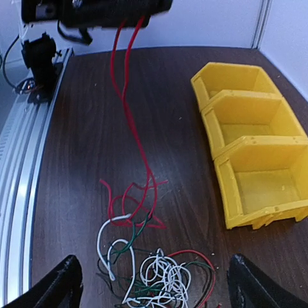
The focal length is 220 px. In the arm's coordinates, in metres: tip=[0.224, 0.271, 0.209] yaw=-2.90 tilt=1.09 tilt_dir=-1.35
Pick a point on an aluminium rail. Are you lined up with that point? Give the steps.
Aluminium rail: pixel (7, 192)
Spot straight below the gripper: (149, 289)
Gap right in the picture ≈ -0.263 m
Gap up in the picture ≈ 0.139 m
Picture right, in the arm's axes = (cos(yaw), sin(yaw)) = (cos(-2.90), sin(-2.90)) = (-0.971, -0.239)
Picture up, in the arm's axes = (-sin(yaw), cos(yaw)) = (0.239, -0.971)
Move = gap right × picture right + gap up × picture up = -0.263 × (-0.971, -0.239) + 0.139 × (0.239, -0.971) = (0.289, -0.072) m
Target = tip + move = (0.224, 0.271) + (0.289, -0.072) = (0.513, 0.199) m
Length of the move = √(0.289² + (-0.072)²) = 0.298 m
Lined up (within 0.02 m)? 0.298 ≥ 0.02, so no
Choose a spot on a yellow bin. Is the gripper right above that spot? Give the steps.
Yellow bin: pixel (264, 154)
Spot straight below the gripper: (149, 289)
Gap right in the picture ≈ 0.189 m
Gap up in the picture ≈ 0.186 m
Picture right, in the arm's axes = (cos(yaw), sin(yaw)) = (cos(-2.90), sin(-2.90)) = (-0.971, -0.239)
Picture up, in the arm's axes = (-sin(yaw), cos(yaw)) = (0.239, -0.971)
Move = gap right × picture right + gap up × picture up = 0.189 × (-0.971, -0.239) + 0.186 × (0.239, -0.971) = (-0.139, -0.226) m
Target = tip + move = (0.224, 0.271) + (-0.139, -0.226) = (0.085, 0.045) m
Length of the move = √((-0.139)² + (-0.226)²) = 0.265 m
Lined up (within 0.02 m)? 0.265 ≥ 0.02, so no
